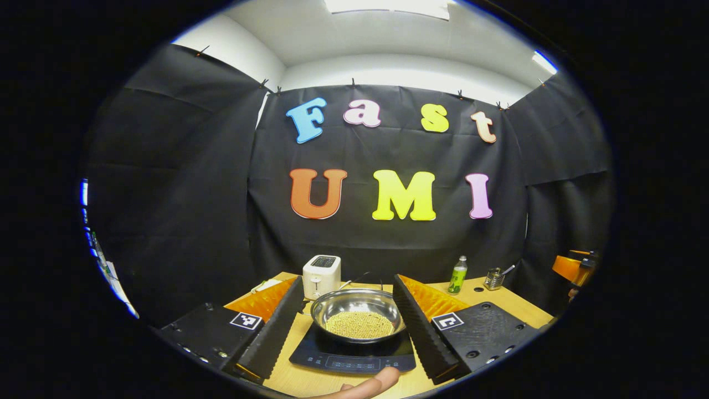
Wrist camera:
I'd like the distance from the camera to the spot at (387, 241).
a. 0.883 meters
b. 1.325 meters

a

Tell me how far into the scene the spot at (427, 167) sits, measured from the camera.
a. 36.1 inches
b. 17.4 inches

a

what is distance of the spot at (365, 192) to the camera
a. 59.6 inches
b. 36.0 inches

b

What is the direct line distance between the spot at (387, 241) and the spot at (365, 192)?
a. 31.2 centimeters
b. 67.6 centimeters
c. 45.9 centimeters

a

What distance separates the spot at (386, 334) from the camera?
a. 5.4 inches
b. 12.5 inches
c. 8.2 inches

b

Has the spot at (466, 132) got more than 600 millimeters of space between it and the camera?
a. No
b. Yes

b

